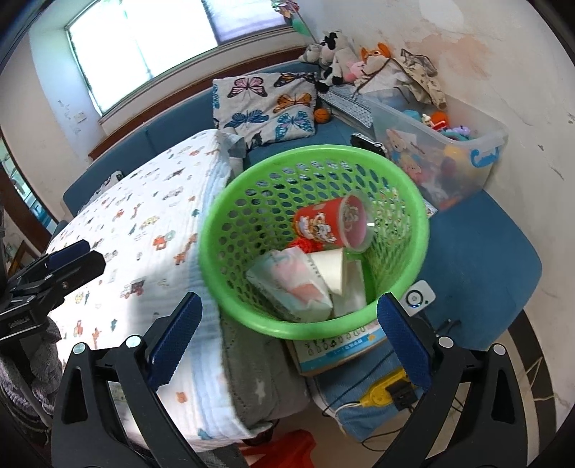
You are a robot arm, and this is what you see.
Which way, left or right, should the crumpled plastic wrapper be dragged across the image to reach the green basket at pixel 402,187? Right
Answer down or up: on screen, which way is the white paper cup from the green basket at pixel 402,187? Down
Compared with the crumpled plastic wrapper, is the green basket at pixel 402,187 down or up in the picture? Up
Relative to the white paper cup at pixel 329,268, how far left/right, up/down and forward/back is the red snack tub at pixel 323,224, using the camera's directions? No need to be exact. Left 1 cm, up 6 cm, forward 2 cm
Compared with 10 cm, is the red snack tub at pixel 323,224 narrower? Yes
